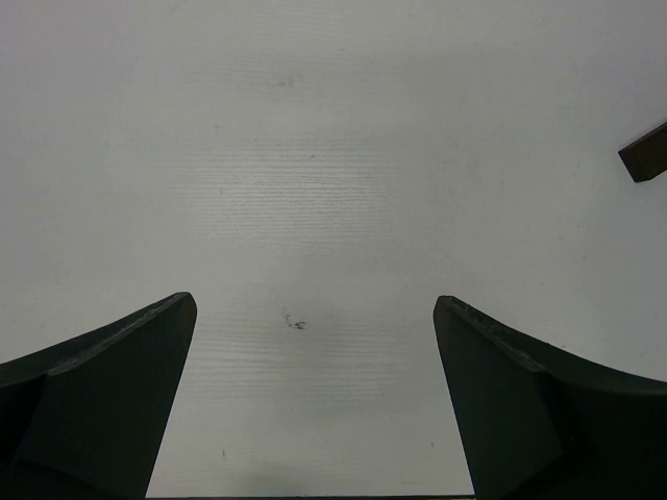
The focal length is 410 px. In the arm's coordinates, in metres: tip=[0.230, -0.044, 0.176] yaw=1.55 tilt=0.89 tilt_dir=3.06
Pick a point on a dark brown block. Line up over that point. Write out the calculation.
Dark brown block: pixel (644, 156)
Going straight down, the gripper lands at: (308, 280)
Offset right in the picture ~ 0.262 m
Offset up in the picture ~ 0.096 m
Picture right, in the arm's axes = (cos(yaw), sin(yaw)) = (cos(1.55), sin(1.55)) = (0.021, 1.000)
Picture up, in the arm's axes = (-sin(yaw), cos(yaw)) = (-1.000, 0.021)
Move = offset right * picture right + offset up * picture up = 0.262 * (0.021, 1.000) + 0.096 * (-1.000, 0.021) = (-0.090, 0.264) m
New position = tip + move = (0.230, -0.044) + (-0.090, 0.264) = (0.140, 0.220) m
Distance to move = sqrt((-0.090)**2 + 0.264**2) = 0.279 m
Lined up before the move (within 0.02 m)? 0.279 >= 0.02, so no
